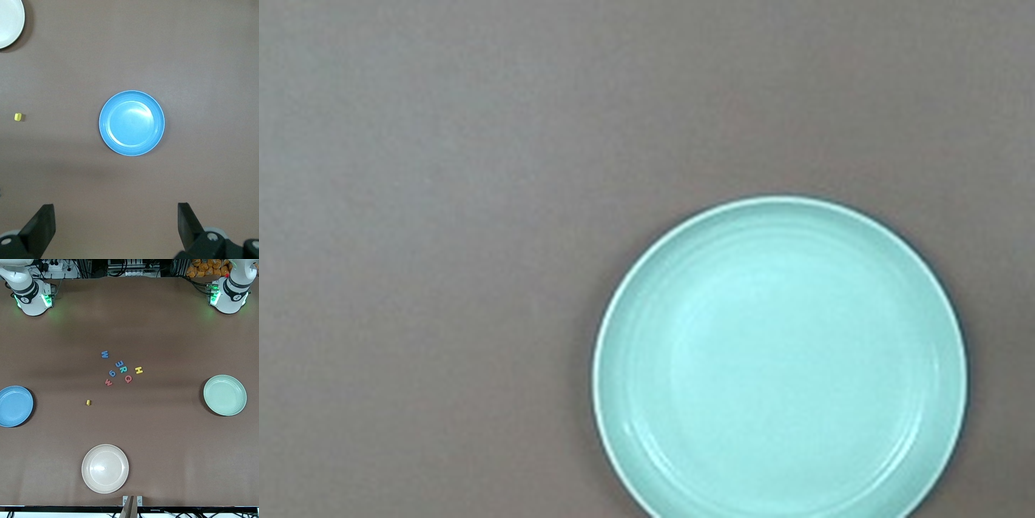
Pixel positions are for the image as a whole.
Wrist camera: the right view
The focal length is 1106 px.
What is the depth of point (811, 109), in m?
0.595
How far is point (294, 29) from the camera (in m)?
0.591
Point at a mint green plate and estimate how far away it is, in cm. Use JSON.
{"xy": [777, 385], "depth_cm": 61.2}
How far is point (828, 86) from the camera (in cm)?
59.3
